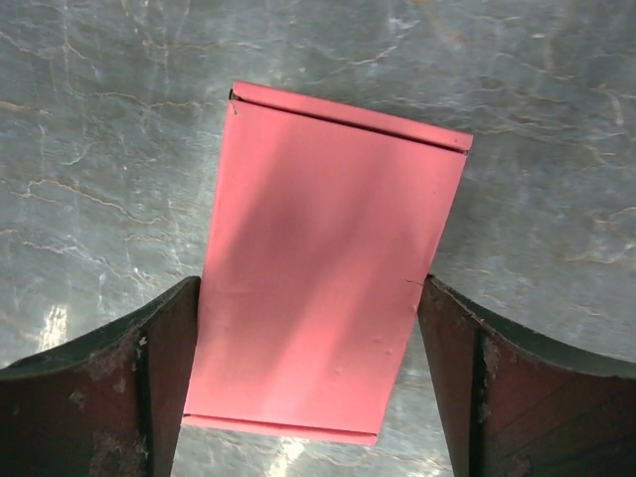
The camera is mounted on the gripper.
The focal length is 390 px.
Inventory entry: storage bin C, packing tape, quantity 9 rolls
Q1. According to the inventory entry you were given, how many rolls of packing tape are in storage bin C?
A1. Storage bin C has 9 rolls of packing tape.

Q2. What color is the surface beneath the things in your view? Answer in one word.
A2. Gray

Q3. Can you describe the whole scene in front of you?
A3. A pinkish-red rectangular box-like object with dark edge lines sits between two dark gripper fingers. Beneath it is a gray surface with pale, crack-like veins and some shiny reflections.

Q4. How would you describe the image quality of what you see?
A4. Slightly soft, with some glare

Q5. Could you tell me whether the object seen at (327, 288) would fit into a gap 5 centimeters wide?
A5. no

